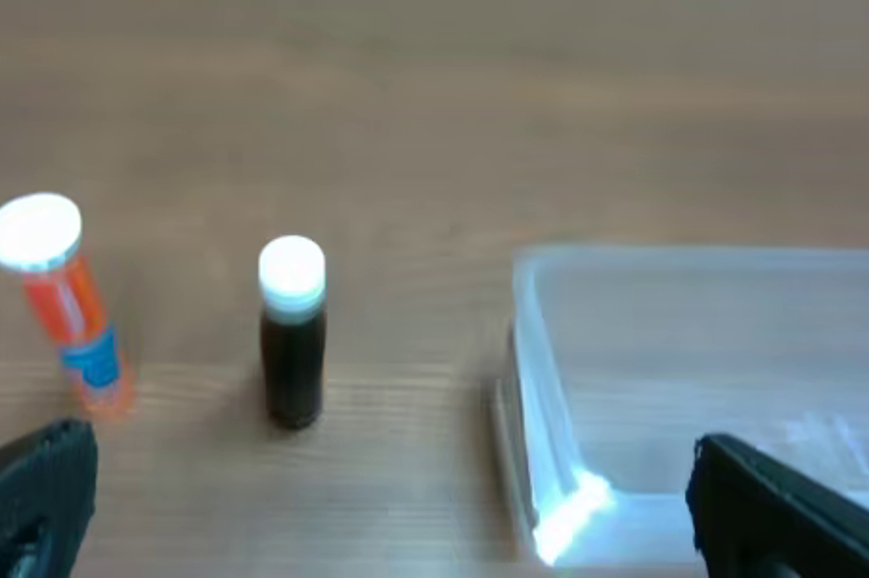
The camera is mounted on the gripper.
- the orange bottle at x=64, y=311 distance from fingertips (inches): 8.5
- the container at x=735, y=349 distance from fingertips (inches): 14.3
